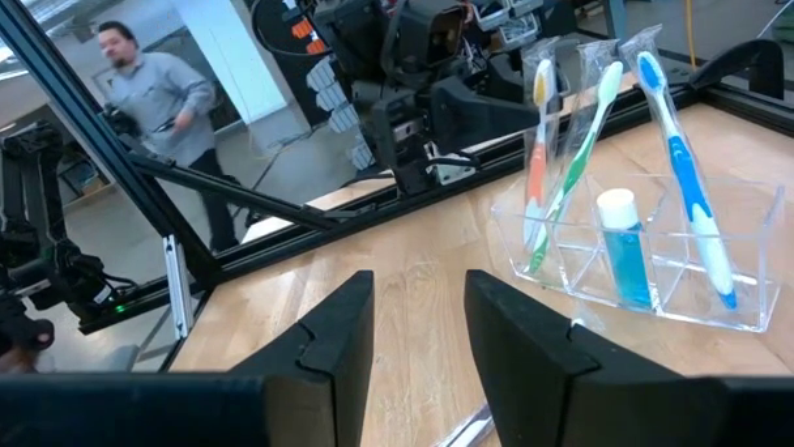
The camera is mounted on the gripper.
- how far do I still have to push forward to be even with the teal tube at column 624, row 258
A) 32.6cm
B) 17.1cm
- B
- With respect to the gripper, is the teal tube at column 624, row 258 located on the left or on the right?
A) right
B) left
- A
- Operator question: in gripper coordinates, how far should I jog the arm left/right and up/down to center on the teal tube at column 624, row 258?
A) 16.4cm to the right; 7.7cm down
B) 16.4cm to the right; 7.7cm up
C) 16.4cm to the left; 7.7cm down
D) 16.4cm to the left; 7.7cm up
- A
